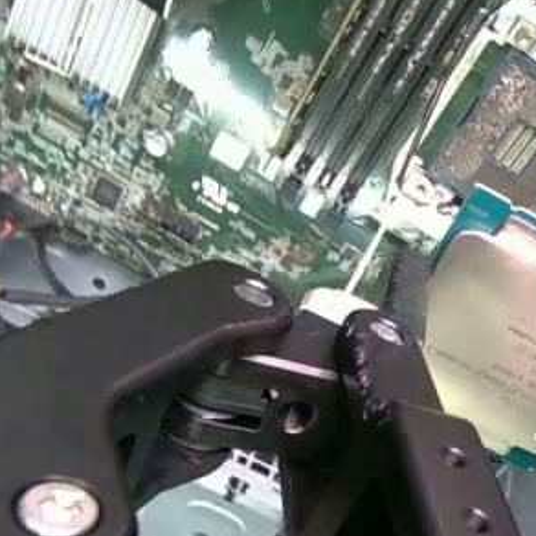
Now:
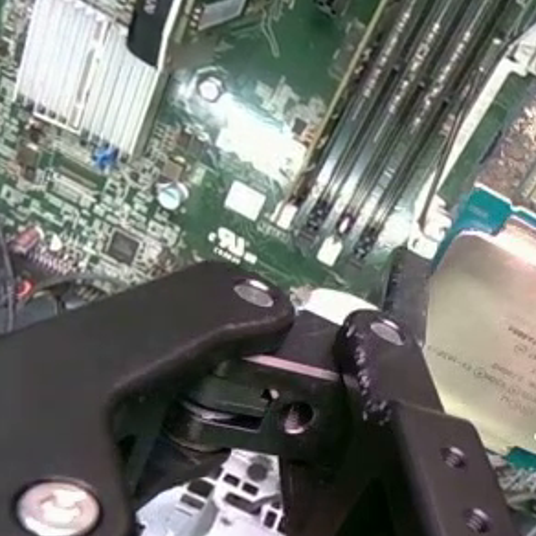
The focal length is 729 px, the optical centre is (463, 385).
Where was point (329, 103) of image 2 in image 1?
[318, 61]
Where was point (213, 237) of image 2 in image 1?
[197, 186]
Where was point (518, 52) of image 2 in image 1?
[498, 22]
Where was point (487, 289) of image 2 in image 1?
moved
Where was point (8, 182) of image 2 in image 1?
out of view
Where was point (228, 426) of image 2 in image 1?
on the gripper
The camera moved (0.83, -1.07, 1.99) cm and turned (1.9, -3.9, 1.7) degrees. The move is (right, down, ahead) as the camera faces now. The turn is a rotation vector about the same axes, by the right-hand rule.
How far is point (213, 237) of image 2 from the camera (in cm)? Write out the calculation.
In image 1: (197, 186)
Lens distortion: small
Without the rotation = (197, 186) rotated by (-1.9, 3.9, -1.7) degrees = (249, 223)
Parallax in x = 249 - 213 = 36 px
Pixels from centre = 249 - 463 = -214 px
Depth = (focal length * move right - pixels from centre * move ahead) / parallax = (729 * 0.83 - (-214) * 1.99) / 36 = (605.07 - (-425.86)) / 36 = 1030.93 / 36 = 28.6 cm
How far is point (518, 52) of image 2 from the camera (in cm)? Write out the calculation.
In image 1: (498, 22)
Lens distortion: small
Without the rotation = (498, 22) rotated by (-1.9, 3.9, -1.7) degrees = (537, 48)
Parallax in x = 537 - 518 = 19 px
Pixels from centre = 537 - 463 = 74 px
Depth = (focal length * move right - pixels from centre * move ahead) / parallax = (729 * 0.83 - 74 * 1.99) / 19 = (605.07 - 147.26) / 19 = 457.81 / 19 = 24.1 cm
